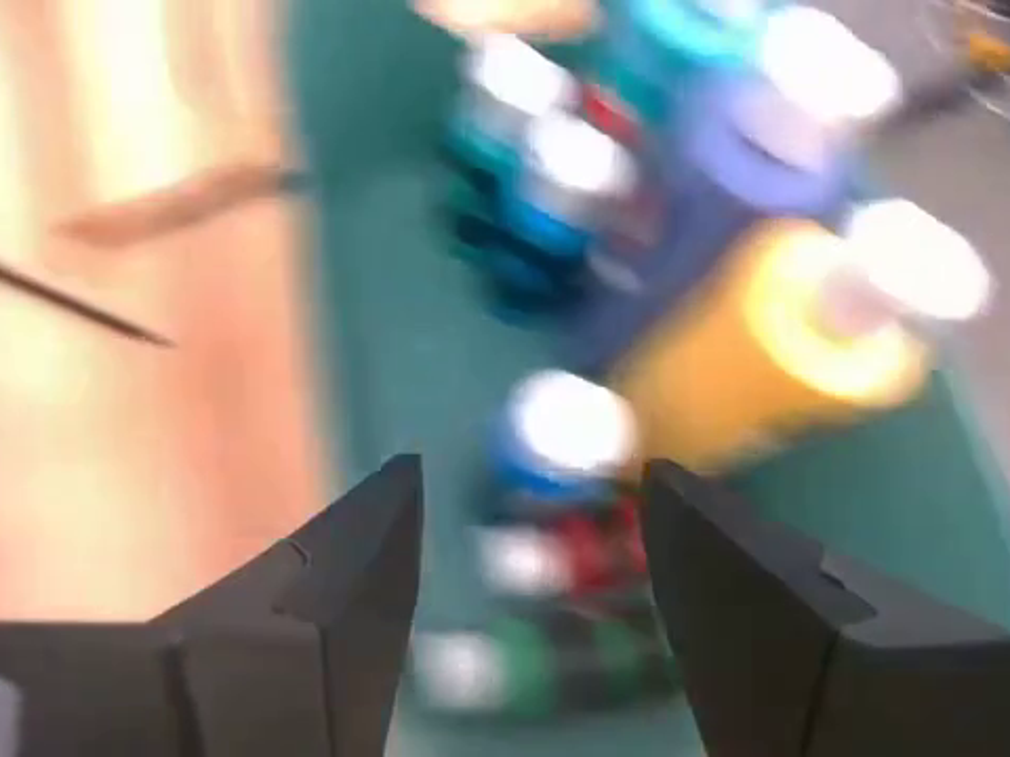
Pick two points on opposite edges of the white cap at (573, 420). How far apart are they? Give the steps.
Real span ≈ 2.7 cm
Opposite edges: (554, 468), (589, 383)
Span in pixels = √((589 − 554)² + (468 − 383)²) = 92 px
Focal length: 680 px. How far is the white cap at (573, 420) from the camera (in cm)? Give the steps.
Depth = focal length × real span ÷ span in pixels = 680 × 2.7 ÷ 92 = 20.0 cm
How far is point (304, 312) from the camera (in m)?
0.297
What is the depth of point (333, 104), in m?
0.261
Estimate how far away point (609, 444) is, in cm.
19.4
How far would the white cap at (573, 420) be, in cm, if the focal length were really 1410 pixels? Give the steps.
Depth = focal length × real span ÷ span in pixels = 1410 × 2.7 ÷ 92 = 41.4 cm
